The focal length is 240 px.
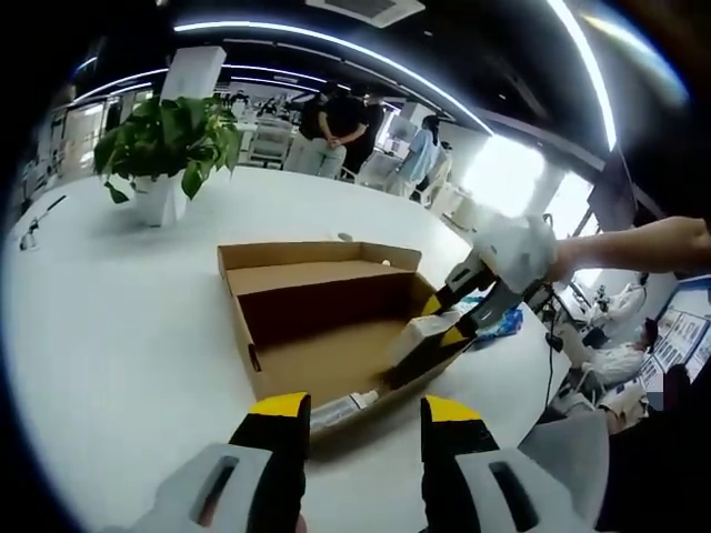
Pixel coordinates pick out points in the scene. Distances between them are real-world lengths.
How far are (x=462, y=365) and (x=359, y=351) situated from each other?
0.199 metres

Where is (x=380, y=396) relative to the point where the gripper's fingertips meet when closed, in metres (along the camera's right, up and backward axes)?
(0.021, -0.087, -0.150)

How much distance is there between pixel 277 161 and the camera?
8.359 ft

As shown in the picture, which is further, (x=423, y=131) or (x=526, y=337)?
(x=423, y=131)

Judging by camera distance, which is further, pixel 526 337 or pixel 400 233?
pixel 400 233

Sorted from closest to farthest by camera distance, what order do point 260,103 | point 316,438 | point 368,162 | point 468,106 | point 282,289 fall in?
point 316,438
point 282,289
point 368,162
point 468,106
point 260,103

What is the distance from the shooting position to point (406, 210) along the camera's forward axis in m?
1.037

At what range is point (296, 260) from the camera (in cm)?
40.1

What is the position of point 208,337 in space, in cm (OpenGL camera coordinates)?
(-20.4, -6.3, -24.9)

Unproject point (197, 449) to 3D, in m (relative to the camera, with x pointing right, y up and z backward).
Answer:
(-0.168, -0.160, -0.144)

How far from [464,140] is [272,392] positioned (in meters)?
5.847

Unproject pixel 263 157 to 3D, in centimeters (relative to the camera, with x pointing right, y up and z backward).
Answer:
(-129.0, 165.8, -241.8)

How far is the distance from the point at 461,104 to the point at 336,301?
199.74 inches

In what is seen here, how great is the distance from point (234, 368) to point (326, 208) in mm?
579

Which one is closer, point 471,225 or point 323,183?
point 323,183

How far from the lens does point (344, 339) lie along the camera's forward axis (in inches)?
13.10

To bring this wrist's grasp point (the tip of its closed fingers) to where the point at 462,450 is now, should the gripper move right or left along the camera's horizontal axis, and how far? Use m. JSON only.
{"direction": "right", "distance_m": 0.035}

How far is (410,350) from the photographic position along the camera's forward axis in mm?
256

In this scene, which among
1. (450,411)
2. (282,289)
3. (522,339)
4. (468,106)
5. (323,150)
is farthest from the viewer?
(468,106)

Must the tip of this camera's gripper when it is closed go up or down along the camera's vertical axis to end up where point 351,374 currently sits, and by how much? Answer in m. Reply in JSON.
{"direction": "down", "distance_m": 0.062}

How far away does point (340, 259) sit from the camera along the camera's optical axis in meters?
0.462

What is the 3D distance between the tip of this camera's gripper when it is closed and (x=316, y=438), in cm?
13.3

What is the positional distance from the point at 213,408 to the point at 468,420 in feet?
0.804

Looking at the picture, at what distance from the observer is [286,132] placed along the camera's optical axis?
2346mm

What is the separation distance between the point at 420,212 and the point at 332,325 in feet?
3.078

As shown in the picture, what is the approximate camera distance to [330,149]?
1882 mm

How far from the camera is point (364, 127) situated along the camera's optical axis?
1846 millimetres
